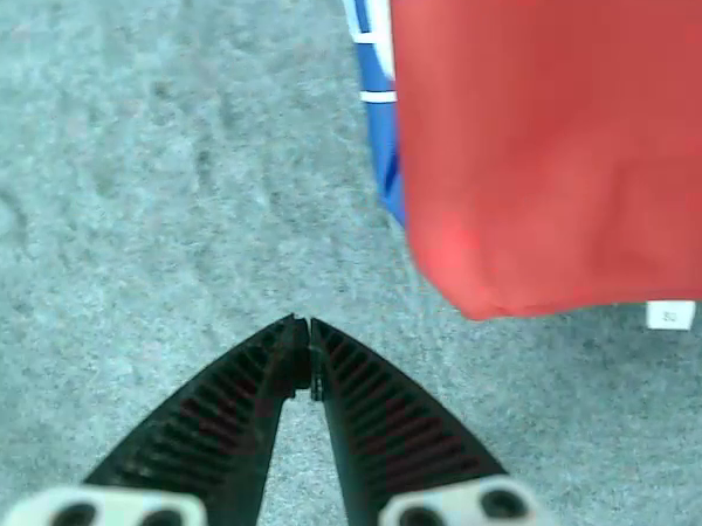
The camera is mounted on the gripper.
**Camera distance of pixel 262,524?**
Pixel 262,524 is at a depth of 29.0 centimeters.

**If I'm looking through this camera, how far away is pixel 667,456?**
Pixel 667,456 is at a depth of 26.0 centimeters.

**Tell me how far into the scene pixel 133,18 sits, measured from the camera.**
Looking through the camera, pixel 133,18 is about 20.8 centimeters away.

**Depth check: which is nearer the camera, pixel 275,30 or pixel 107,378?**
Weighing pixel 275,30 against pixel 107,378 for camera distance, the nearer is pixel 275,30.

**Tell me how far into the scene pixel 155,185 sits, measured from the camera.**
The distance between the lens and pixel 155,185 is 23.0 centimeters.

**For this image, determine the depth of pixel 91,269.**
From the lens, pixel 91,269 is about 24.4 centimeters away.

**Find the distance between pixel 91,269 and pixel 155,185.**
In the real scene, pixel 91,269 and pixel 155,185 are separated by 5.3 centimeters, point to point.

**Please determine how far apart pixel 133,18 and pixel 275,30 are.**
Pixel 133,18 and pixel 275,30 sit about 5.6 centimeters from each other.

